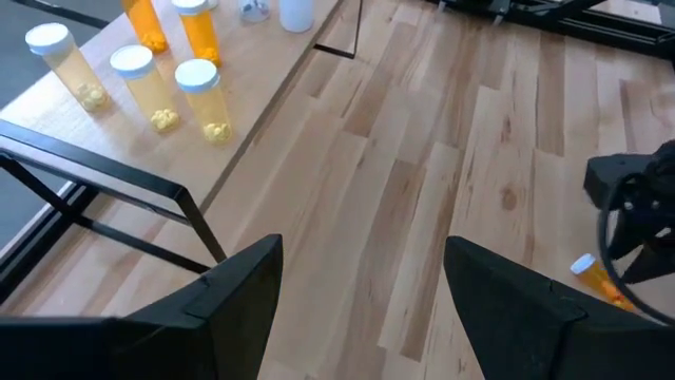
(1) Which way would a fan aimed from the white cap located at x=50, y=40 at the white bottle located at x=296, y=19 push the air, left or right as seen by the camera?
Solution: right
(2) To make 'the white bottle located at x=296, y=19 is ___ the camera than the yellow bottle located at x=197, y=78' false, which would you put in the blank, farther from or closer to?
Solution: closer to
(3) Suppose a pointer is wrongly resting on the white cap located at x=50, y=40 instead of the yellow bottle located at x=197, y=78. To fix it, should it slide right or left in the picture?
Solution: right
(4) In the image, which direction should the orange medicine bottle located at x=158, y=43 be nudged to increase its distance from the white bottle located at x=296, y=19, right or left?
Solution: left
